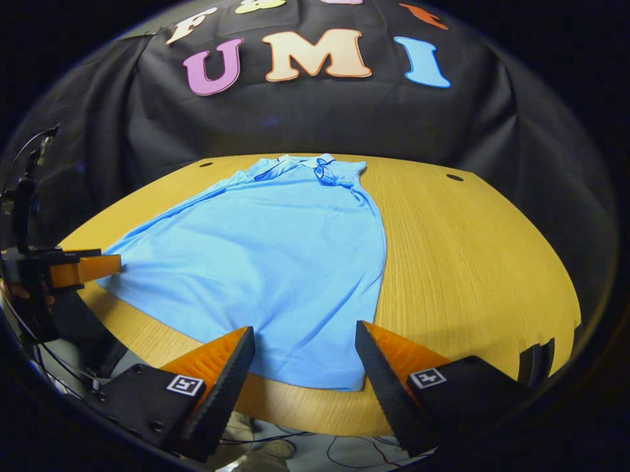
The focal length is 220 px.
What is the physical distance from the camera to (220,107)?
616 mm

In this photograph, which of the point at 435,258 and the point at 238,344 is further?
the point at 435,258

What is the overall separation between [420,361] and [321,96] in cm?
79.4

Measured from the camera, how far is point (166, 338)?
128mm

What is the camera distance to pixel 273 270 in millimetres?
207

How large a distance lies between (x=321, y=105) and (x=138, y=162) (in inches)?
35.24

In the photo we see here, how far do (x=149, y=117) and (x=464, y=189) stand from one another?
4.210 ft

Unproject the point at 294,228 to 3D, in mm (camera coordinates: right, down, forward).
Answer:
(-26, -11, 275)

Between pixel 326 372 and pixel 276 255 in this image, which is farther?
pixel 276 255

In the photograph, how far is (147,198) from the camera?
425mm

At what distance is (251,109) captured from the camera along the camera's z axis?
2.062ft

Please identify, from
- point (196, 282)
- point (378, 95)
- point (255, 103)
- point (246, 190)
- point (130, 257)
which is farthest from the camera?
point (255, 103)

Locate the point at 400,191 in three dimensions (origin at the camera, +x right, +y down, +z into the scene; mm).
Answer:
(175, -104, 394)

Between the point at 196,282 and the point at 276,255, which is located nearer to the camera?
the point at 196,282

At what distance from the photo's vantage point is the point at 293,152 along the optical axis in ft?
2.434

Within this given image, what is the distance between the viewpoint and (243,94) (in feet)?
1.911

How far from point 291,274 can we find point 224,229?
135 millimetres

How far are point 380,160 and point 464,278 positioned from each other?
1.861 feet

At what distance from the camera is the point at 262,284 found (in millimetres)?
190

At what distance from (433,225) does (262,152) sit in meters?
0.709

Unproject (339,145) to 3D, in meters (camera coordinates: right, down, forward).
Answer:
(0.093, -0.369, 0.692)

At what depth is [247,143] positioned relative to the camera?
2.407ft

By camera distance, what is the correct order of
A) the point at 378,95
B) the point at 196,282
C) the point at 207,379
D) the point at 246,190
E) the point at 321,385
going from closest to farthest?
the point at 207,379 < the point at 321,385 < the point at 196,282 < the point at 246,190 < the point at 378,95
